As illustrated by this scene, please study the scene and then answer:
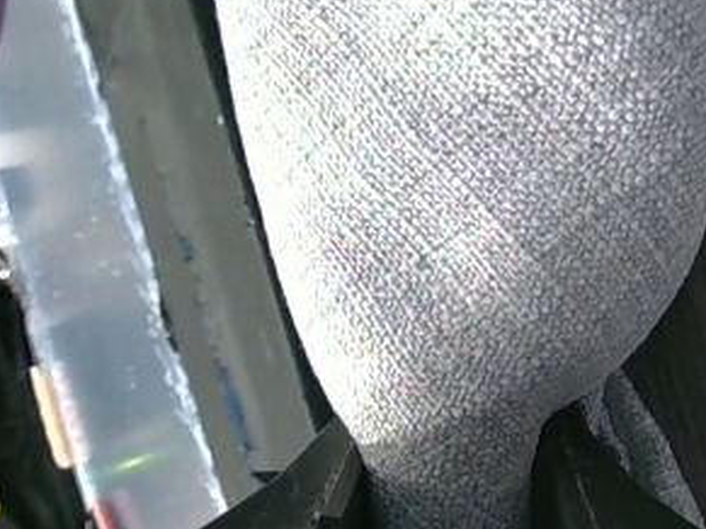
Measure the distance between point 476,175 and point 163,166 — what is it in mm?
231

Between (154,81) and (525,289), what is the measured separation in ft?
0.73

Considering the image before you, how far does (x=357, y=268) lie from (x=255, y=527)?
29 mm

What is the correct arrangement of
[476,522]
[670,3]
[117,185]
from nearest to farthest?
[670,3], [476,522], [117,185]

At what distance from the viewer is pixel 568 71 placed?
9.0 centimetres

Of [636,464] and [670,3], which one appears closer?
[670,3]

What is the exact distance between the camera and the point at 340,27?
96 millimetres

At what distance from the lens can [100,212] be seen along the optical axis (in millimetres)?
409

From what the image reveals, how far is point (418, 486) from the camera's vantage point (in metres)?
0.11

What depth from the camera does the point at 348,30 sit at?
0.10 metres

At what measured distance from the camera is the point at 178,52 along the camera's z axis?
0.907 ft

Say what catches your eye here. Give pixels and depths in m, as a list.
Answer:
- napkin [481,52]: 0.091 m

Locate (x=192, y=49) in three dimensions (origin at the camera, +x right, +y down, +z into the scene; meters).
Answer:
(-0.042, -0.057, 0.265)

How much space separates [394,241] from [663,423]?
0.177 feet

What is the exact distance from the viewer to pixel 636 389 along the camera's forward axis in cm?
13.1

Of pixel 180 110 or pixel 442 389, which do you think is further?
pixel 180 110

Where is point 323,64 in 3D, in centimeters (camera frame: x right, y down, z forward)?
(-0.3, -2.0, 9.8)

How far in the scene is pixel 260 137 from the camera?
0.352 feet
